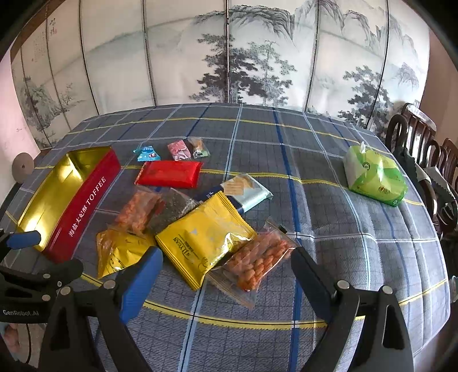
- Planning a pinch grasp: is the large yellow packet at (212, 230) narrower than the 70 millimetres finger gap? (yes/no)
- Yes
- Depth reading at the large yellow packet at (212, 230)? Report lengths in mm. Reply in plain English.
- Around 186 millimetres.
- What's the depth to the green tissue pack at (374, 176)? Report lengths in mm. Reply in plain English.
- Looks like 223 millimetres.
